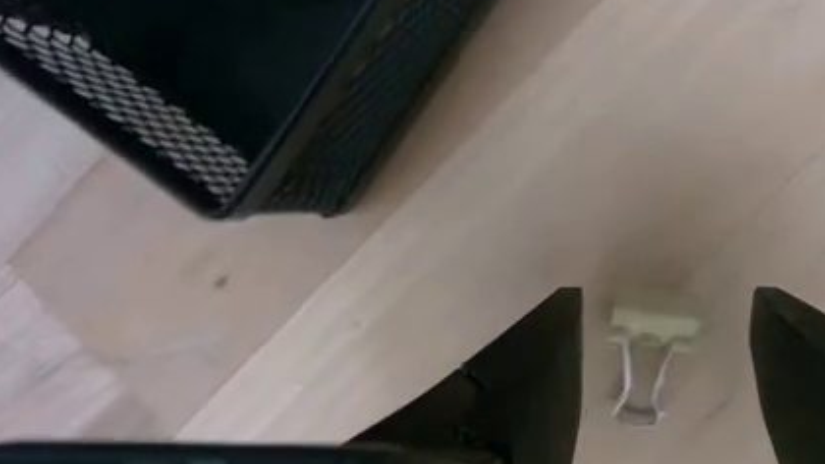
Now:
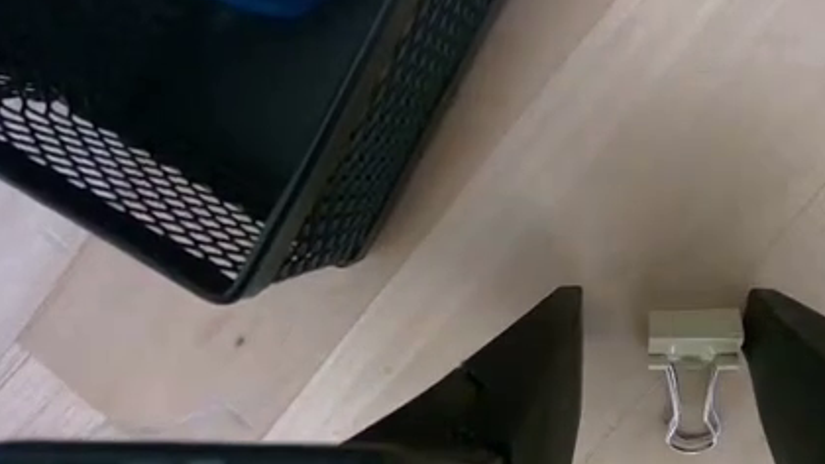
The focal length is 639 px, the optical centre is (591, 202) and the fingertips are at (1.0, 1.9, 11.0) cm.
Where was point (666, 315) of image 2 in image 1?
[633, 295]
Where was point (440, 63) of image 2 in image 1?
[438, 34]
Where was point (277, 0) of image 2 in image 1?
out of view
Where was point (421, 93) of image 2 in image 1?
[416, 59]
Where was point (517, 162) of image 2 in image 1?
[504, 136]
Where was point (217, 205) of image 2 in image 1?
[216, 145]
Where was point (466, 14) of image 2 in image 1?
out of view
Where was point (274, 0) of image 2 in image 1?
out of view
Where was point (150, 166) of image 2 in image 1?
[158, 103]
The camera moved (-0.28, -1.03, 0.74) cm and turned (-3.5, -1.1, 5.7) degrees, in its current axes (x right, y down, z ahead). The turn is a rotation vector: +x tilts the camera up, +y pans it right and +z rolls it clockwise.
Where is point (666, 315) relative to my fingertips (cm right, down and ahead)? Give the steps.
In image 1: (633, 295)
Lens distortion: small
Corrected for the turn = (633, 295) rotated by (3.5, 1.1, -5.7) degrees = (652, 250)
Parallax in y = 250 - 315 = -65 px
Pixels from centre = 250 - 202 = 48 px
Depth = (focal length × move down - pixels from centre × move ahead) / parallax = (639 × (-1.03) - 48 × 0.74) / (-65) = (-658.17 - 35.52) / (-65) = -693.69 / (-65) = 10.7 cm
Right of the camera = (x - centre x) × depth / focal length = (666 - 591) × 10.7 / 639 = 1.3 cm
Down from the camera = (y - centre y) × depth / focal length = (315 - 202) × 10.7 / 639 = 1.9 cm
From the fingertips = (right, down, depth) - fingertips = (1.3, 1.9, 10.7) - (1.0, 1.9, 11.0) = (0.3, 0.0, -0.3) cm
Would closing now pinch that exact spot? yes
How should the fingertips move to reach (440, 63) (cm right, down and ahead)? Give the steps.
In image 1: (438, 34)
Lens distortion: small
Corrected for the turn = (438, 34) rotated by (3.5, 1.1, -5.7) degrees = (430, 8)
Parallax in y = 8 - 63 = -55 px
Pixels from centre = 8 - 202 = -194 px
Depth = (focal length × move down - pixels from centre × move ahead) / parallax = (639 × (-1.03) - (-194) × 0.74) / (-55) = (-658.17 - (-143.56)) / (-55) = -514.61 / (-55) = 9.4 cm
Right of the camera = (x - centre x) × depth / focal length = (440 - 591) × 9.4 / 639 = -2.2 cm
Down from the camera = (y - centre y) × depth / focal length = (63 - 202) × 9.4 / 639 = -2.0 cm
From the fingertips = (right, down, depth) - fingertips = (-2.2, -2.0, 9.4) - (1.0, 1.9, 11.0) = (-3.2, -3.9, -1.6) cm
Would closing now pinch that exact spot? no
